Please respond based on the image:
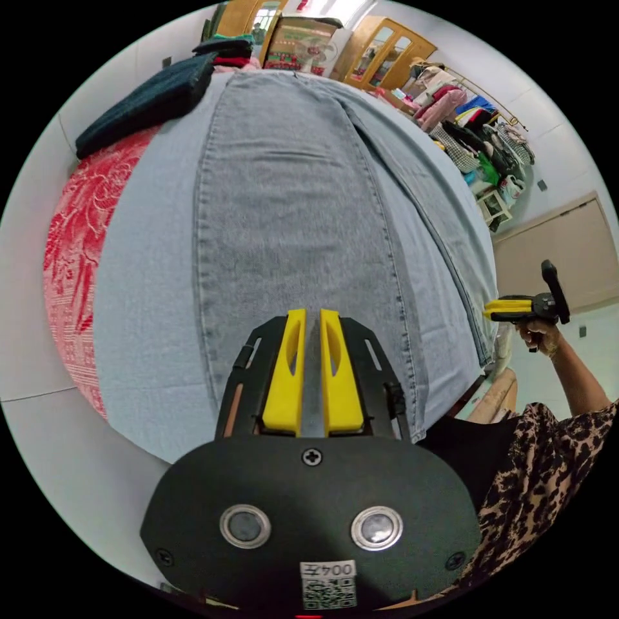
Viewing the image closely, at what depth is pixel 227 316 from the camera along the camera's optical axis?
16.9 centimetres

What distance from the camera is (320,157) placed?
23.6cm

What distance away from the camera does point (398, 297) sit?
0.23m

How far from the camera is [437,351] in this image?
252 mm

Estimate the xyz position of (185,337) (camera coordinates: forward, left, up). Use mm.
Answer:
(155, 126, -22)

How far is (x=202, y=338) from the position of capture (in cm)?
16.0

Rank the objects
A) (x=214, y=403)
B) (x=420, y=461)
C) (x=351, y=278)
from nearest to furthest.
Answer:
(x=420, y=461) → (x=214, y=403) → (x=351, y=278)

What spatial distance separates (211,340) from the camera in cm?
16.1

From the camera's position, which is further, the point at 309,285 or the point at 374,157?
the point at 374,157

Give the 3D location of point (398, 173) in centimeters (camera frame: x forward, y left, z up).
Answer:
(29.0, -18.1, 29.9)

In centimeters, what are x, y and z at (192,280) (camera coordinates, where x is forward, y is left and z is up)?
(16.4, 12.5, 3.7)

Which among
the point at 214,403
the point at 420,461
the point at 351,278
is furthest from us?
the point at 351,278

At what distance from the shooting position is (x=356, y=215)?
0.768ft

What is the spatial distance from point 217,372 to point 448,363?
0.34 m

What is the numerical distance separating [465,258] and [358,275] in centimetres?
32.6

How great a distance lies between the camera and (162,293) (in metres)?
0.15

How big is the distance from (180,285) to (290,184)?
19.1cm

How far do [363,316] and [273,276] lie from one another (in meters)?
0.12

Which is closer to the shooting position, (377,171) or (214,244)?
(214,244)

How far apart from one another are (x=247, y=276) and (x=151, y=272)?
0.11 m

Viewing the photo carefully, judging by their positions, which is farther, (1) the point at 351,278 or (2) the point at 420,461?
(1) the point at 351,278

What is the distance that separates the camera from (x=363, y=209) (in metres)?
0.24

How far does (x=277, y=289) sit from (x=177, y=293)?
0.11 meters
